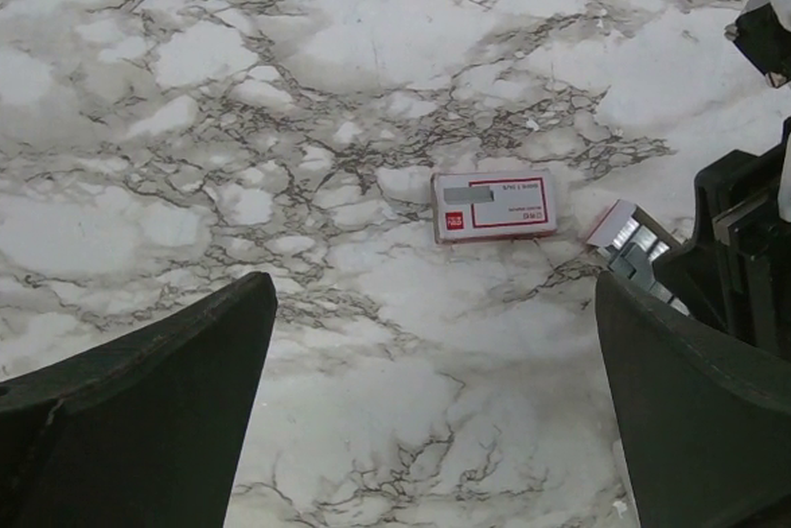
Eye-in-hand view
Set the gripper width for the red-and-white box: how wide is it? 3.8 centimeters
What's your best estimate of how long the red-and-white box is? 6.9 centimeters
